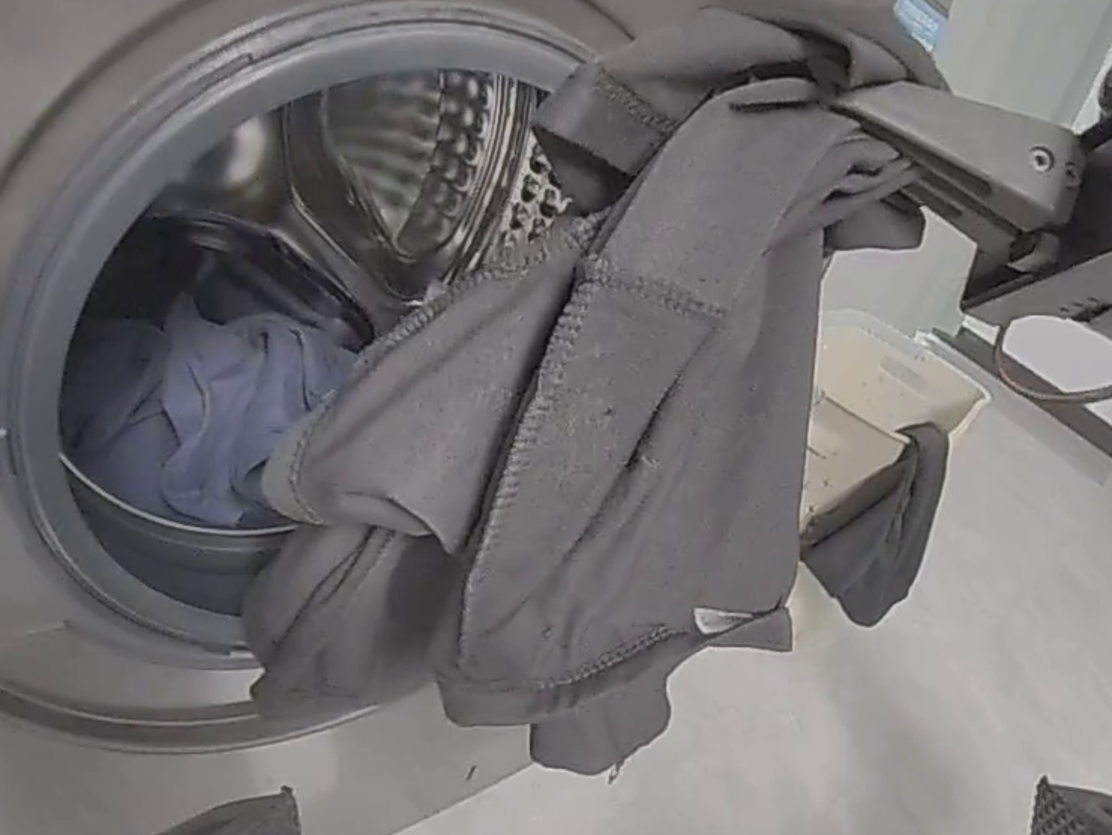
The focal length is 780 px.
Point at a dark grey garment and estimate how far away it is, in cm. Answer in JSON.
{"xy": [865, 559], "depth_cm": 81.7}
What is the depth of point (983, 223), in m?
0.21
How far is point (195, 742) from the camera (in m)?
0.35
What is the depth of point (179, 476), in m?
0.41
